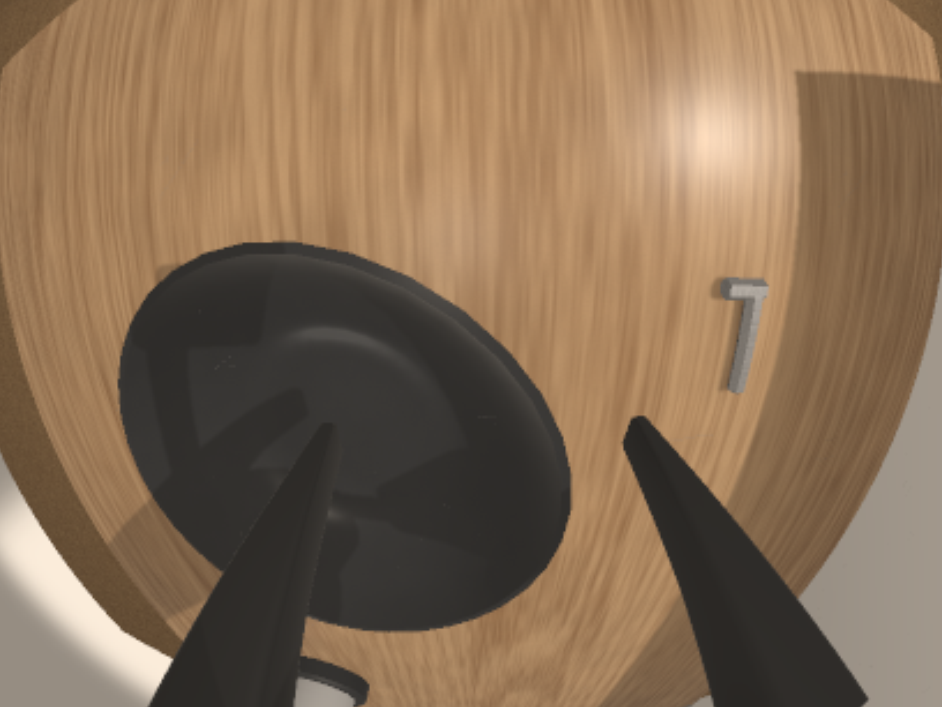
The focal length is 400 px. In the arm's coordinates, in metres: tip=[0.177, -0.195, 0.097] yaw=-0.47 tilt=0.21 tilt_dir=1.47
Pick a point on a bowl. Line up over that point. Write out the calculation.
Bowl: pixel (400, 405)
Spot straight below the gripper: (487, 402)
Offset right in the image ≈ -0.033 m
Offset up in the image ≈ -0.011 m
Image right, in the arm's axes = (cos(yaw), sin(yaw)) = (cos(-0.47), sin(-0.47)) = (0.892, -0.453)
Image up, in the arm's axes = (-sin(yaw), cos(yaw)) = (0.453, 0.892)
Move = offset right * image right + offset up * image up = -0.033 * (0.892, -0.453) + (-0.011) * (0.453, 0.892) = (-0.034, 0.005) m
Target = tip + move = (0.177, -0.195) + (-0.034, 0.005) = (0.143, -0.190) m
Distance to move = sqrt((-0.034)^2 + 0.005^2) = 0.034 m
Lined up before the move (within 0.02 m)? 0.034 >= 0.02, so no
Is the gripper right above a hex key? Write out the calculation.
Hex key: pixel (746, 324)
Spot straight below the gripper: (487, 402)
Offset right in the image ≈ 0.104 m
Offset up in the image ≈ 0.024 m
Image right, in the arm's axes = (cos(yaw), sin(yaw)) = (cos(-0.47), sin(-0.47)) = (0.892, -0.453)
Image up, in the arm's axes = (-sin(yaw), cos(yaw)) = (0.453, 0.892)
Move = offset right * image right + offset up * image up = 0.104 * (0.892, -0.453) + 0.024 * (0.453, 0.892) = (0.104, -0.026) m
Target = tip + move = (0.177, -0.195) + (0.104, -0.026) = (0.281, -0.221) m
Distance to move = sqrt(0.104^2 + (-0.026)^2) = 0.107 m
Lined up (within 0.02 m)? 0.107 >= 0.02, so no
